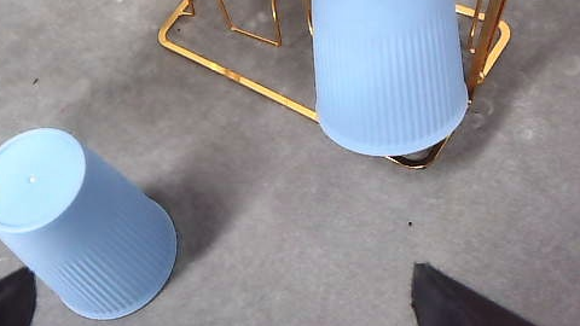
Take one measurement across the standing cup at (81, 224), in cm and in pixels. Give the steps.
Real size ~ 12.5 cm
Edges: (1, 146), (155, 296)
Apparent size = sqrt((155 - 1)**2 + (296 - 146)**2) = 215 px
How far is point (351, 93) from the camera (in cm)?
27.3
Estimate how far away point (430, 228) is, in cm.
31.6
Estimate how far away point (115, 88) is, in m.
0.42
